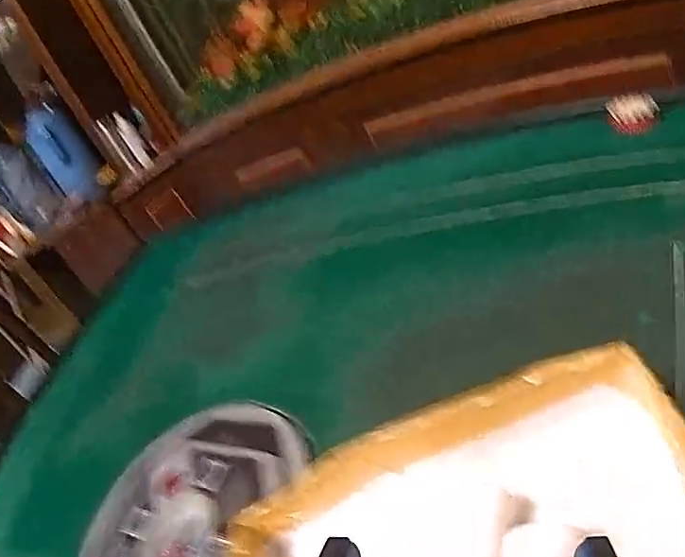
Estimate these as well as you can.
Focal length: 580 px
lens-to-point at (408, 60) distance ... 1151 millimetres.
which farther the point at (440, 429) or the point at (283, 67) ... The point at (283, 67).
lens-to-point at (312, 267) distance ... 475 millimetres.
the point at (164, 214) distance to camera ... 1621 millimetres.
